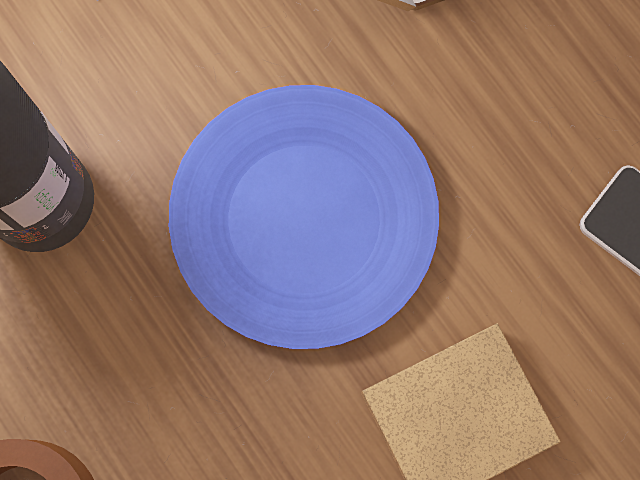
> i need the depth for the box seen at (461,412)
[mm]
It's about 821 mm away.
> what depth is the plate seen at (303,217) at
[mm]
875 mm.
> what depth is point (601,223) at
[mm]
Approximately 871 mm.
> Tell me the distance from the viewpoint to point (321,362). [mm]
It's 857 mm away.
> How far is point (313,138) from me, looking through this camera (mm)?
Roughly 886 mm from the viewpoint.
